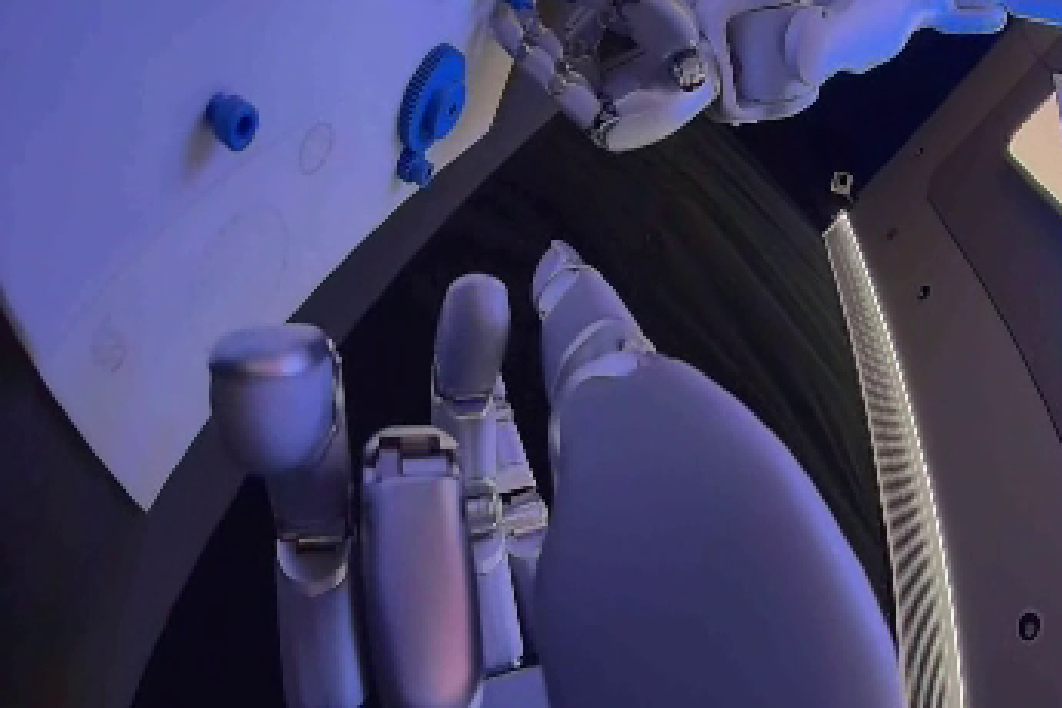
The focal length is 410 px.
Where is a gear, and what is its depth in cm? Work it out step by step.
Location: (432, 96)
Endpoints: (398, 171), (457, 53)
Size in the image = sqrt((457 - 398)**2 + (171 - 53)**2) = 132 px
True size ~ 7.5 cm
Distance = focal length * true size / size in the image = 410 * 7.5 / 132 = 23.3 cm
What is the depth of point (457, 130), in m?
0.311
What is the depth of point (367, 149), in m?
0.205
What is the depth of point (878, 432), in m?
2.086
